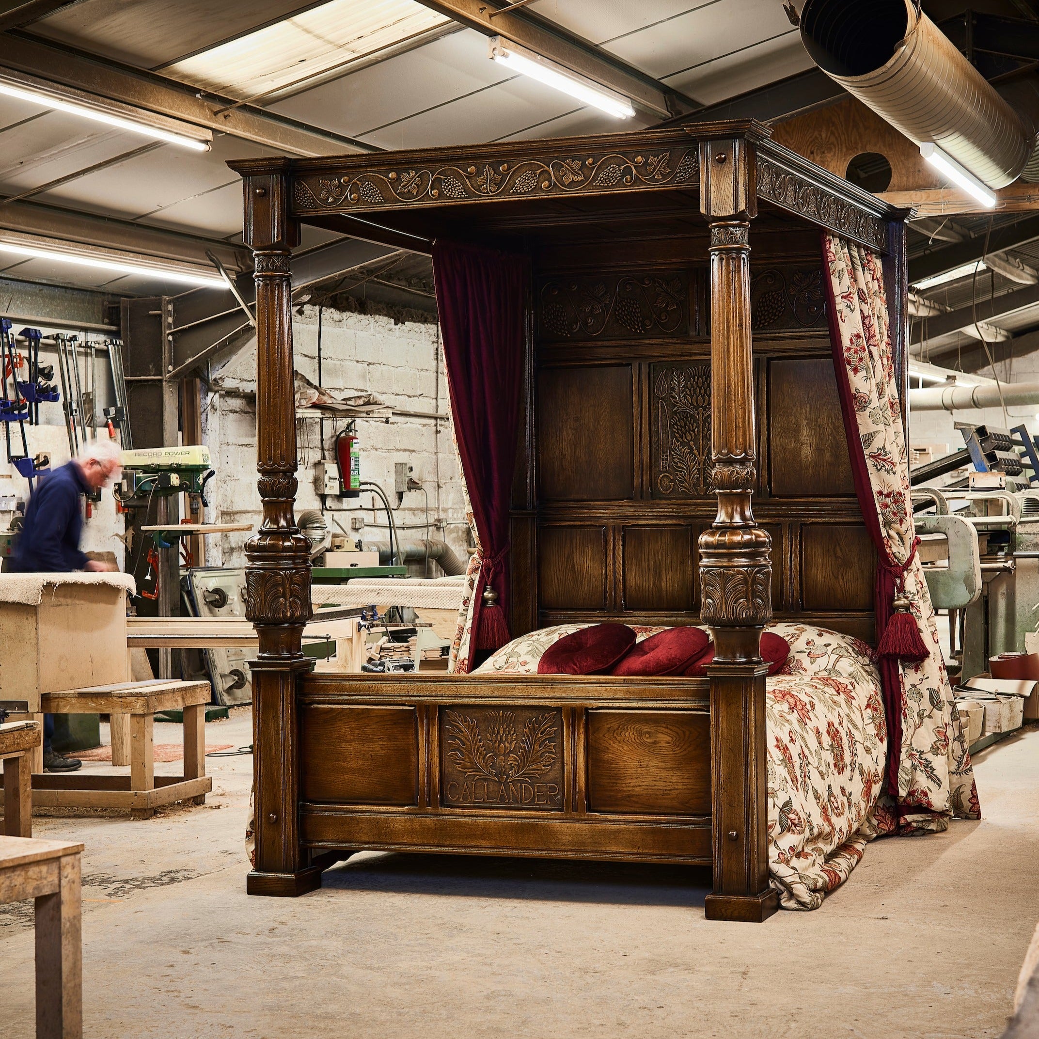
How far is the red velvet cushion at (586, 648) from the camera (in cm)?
516.0
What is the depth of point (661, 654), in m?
4.98
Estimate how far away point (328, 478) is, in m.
11.64
